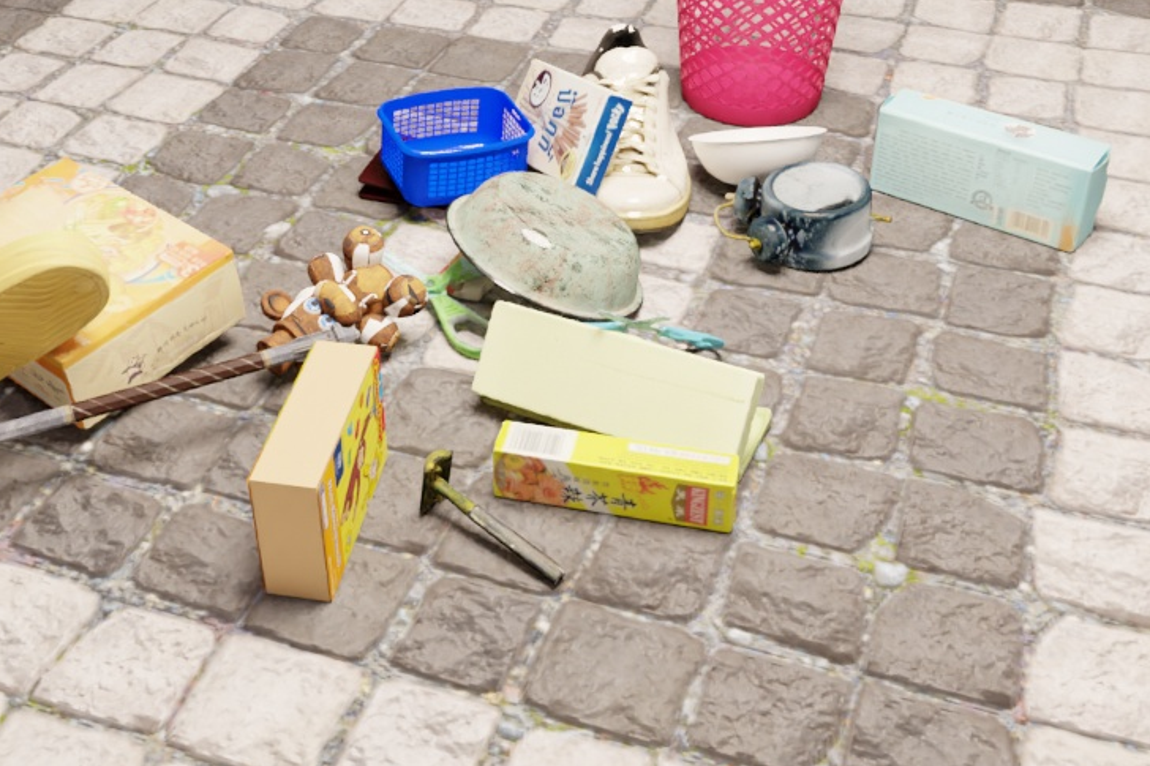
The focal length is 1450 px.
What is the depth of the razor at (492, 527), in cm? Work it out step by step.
Edge pixels: (428, 454), (556, 588)
Actual size parallel to the image plane ≈ 11.0 cm
Apparent size = sqrt((556 - 428)^2 + (588 - 454)^2) = 185 px
Distance = focal length * actual size / apparent size = 1450 * 11.0 / 185 = 86.2 cm
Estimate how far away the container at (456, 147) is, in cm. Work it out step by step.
Edge pixels: (381, 133), (534, 133)
Actual size parallel to the image plane ≈ 12.3 cm
Apparent size = 534 - 381 = 153 px
Distance = focal length * actual size / apparent size = 1450 * 12.3 / 153 = 116.6 cm
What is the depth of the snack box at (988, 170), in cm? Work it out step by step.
Edge pixels: (876, 135), (1101, 202)
Actual size parallel to the image plane ≈ 18.5 cm
Apparent size = sqrt((1101 - 876)^2 + (202 - 135)^2) = 235 px
Distance = focal length * actual size / apparent size = 1450 * 18.5 / 235 = 114.1 cm
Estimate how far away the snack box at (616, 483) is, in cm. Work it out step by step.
Edge pixels: (492, 457), (737, 496)
Actual size parallel to the image plane ≈ 15.1 cm
Apparent size = sqrt((737 - 492)^2 + (496 - 457)^2) = 248 px
Distance = focal length * actual size / apparent size = 1450 * 15.1 / 248 = 88.3 cm
